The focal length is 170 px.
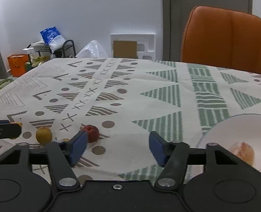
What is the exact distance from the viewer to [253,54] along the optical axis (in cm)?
54.8

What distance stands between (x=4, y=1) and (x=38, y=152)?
282.4 cm

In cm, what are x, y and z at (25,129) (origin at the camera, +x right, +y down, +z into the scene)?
(-17.4, 4.2, 24.1)

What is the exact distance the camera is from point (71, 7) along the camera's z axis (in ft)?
5.01

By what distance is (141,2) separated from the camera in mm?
1363

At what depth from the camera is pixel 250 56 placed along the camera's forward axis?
22.02 inches

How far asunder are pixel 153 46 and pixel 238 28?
3.546 feet

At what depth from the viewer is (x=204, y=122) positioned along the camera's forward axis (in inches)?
9.47

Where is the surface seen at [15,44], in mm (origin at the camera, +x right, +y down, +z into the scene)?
(-1738, -916, 1984)

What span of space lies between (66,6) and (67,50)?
0.52m

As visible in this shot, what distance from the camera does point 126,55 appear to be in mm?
1647

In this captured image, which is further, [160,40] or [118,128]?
[160,40]

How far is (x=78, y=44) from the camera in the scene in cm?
177.7

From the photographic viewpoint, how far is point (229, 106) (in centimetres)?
26.5

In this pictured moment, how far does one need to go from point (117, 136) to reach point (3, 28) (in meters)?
2.84

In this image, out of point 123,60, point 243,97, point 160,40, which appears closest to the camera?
point 243,97

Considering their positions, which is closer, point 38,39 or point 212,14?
point 212,14
